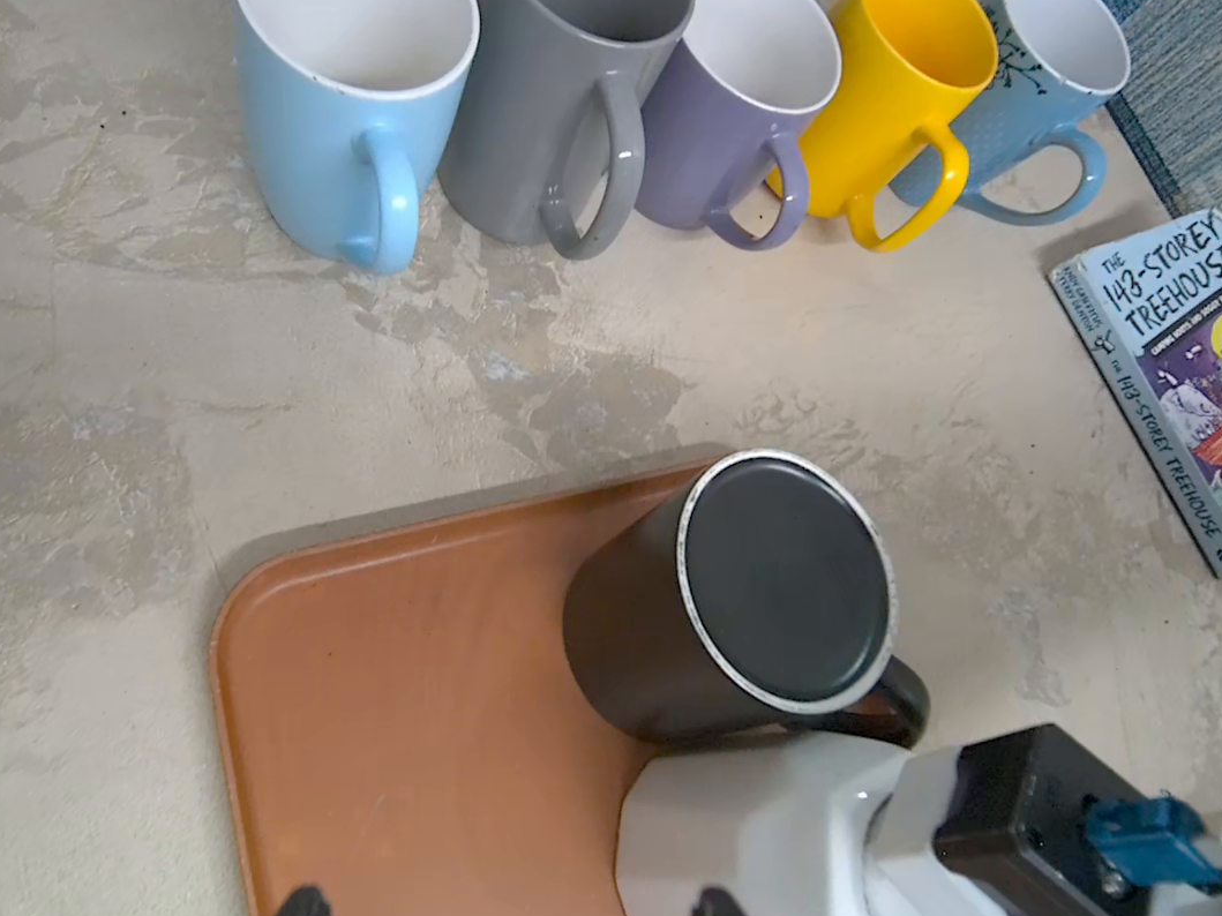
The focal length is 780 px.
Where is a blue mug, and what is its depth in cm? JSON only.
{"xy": [358, 4], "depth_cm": 30.1}
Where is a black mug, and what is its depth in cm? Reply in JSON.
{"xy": [727, 614], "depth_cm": 23.3}
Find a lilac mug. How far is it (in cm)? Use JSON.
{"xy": [742, 42], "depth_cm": 38.2}
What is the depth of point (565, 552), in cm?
33.1
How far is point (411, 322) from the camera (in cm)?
34.7
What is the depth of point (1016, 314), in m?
0.47
